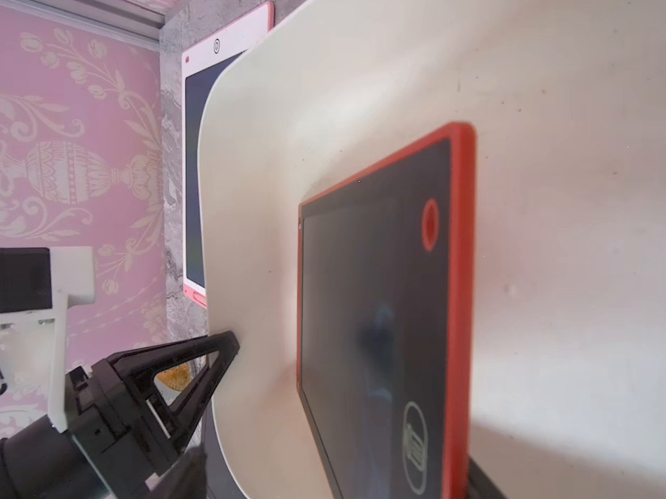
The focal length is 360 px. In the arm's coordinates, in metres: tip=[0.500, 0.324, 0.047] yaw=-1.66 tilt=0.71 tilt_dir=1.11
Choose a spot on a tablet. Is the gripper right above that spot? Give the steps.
Tablet: at (214, 53)
Going straight down, the gripper lands at: (369, 420)
Offset right in the picture ≈ -0.309 m
Offset up in the picture ≈ 0.192 m
Picture right, in the arm's axes = (cos(yaw), sin(yaw)) = (cos(-1.66), sin(-1.66)) = (-0.089, -0.996)
Picture up, in the arm's axes = (-sin(yaw), cos(yaw)) = (0.996, -0.089)
Move = offset right × picture right + offset up × picture up = -0.309 × (-0.089, -0.996) + 0.192 × (0.996, -0.089) = (0.219, 0.291) m
Target = tip + move = (0.500, 0.324) + (0.219, 0.291) = (0.719, 0.615) m
Distance to move = √(0.219² + 0.291²) = 0.364 m
Lined up (within 0.02 m)? 0.364 ≥ 0.02, so no
